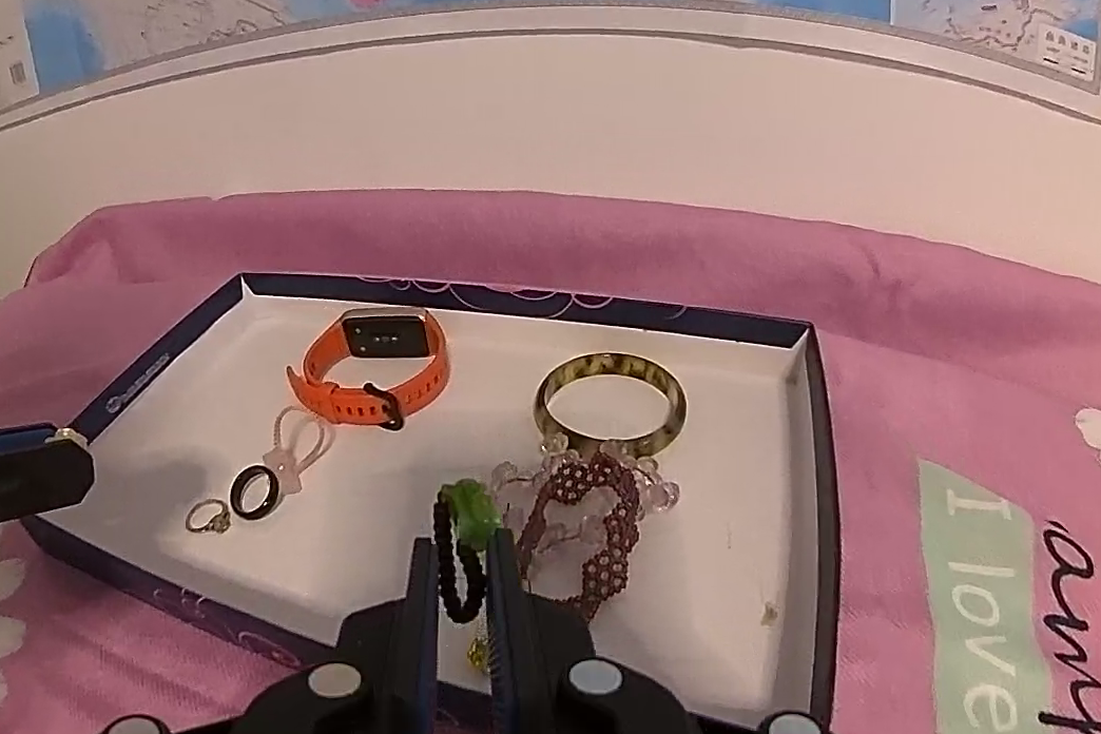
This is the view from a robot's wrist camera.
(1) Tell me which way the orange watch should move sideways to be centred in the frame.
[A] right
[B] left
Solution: [A]
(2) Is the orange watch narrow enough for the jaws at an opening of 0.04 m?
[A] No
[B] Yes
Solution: [A]
